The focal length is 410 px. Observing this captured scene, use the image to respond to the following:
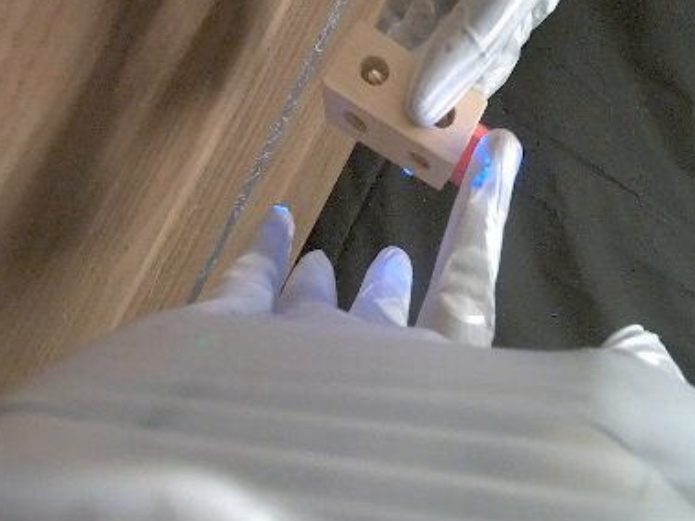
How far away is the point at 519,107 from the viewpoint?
24.38 inches

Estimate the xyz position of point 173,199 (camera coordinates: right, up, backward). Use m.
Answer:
(-0.116, 0.038, -0.303)

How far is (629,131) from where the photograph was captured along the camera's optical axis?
595 millimetres

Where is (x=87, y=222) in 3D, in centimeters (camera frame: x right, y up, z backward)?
(-13.7, 1.8, -24.5)

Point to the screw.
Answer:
(463, 169)

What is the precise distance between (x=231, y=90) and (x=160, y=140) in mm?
65

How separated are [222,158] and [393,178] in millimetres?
353

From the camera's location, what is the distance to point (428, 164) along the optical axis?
170mm

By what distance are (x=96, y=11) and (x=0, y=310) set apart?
138 mm

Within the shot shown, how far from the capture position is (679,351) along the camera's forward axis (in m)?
0.562

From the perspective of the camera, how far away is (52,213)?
0.224 metres

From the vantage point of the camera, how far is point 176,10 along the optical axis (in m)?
0.232

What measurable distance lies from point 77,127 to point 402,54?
6.10 inches

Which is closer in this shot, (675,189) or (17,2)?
(17,2)

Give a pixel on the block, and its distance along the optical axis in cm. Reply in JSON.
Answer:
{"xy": [400, 105], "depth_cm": 16.1}

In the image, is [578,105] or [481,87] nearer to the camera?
[481,87]

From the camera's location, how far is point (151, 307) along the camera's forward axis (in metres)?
0.341

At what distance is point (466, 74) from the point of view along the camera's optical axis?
0.478 ft
